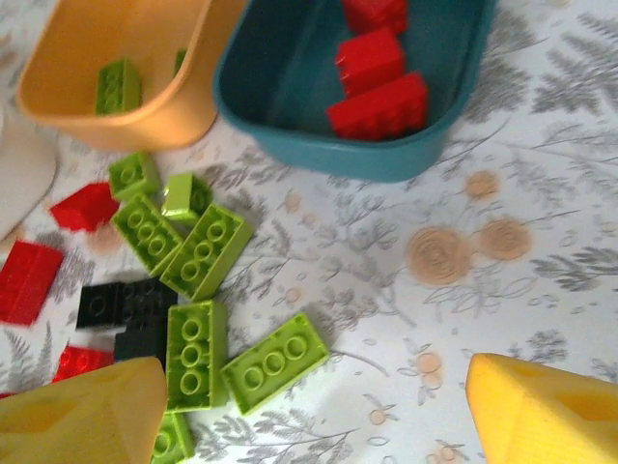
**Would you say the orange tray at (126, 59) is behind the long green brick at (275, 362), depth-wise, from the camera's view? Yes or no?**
Yes.

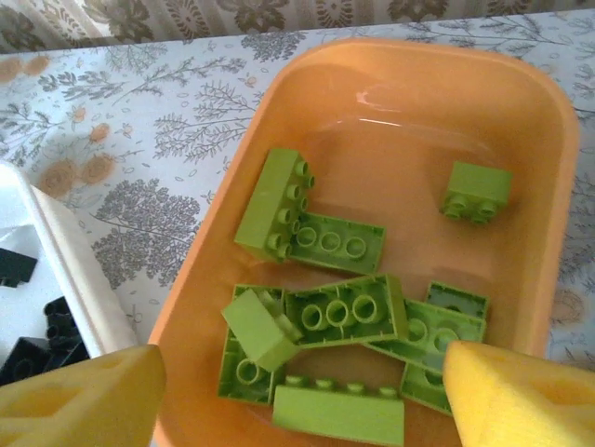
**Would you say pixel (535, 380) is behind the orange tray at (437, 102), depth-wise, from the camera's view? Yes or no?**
No.

